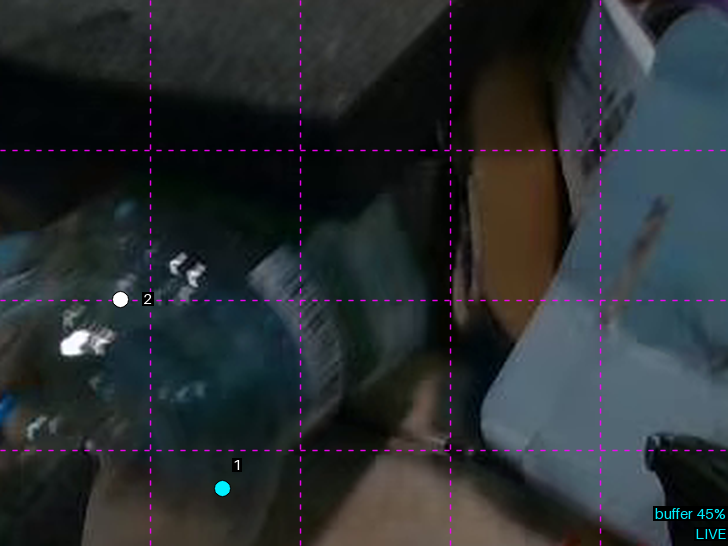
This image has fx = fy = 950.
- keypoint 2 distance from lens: 14.1 centimeters
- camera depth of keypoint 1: 14.2 centimeters
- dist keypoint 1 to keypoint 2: 3.3 centimeters
